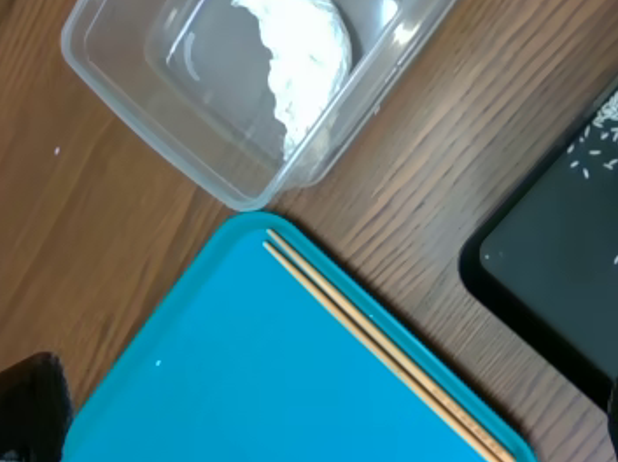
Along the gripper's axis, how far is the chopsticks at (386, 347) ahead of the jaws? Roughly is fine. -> 25 centimeters
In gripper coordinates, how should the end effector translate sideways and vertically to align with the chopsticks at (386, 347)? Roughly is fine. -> Right: 3 centimeters, down: 21 centimeters
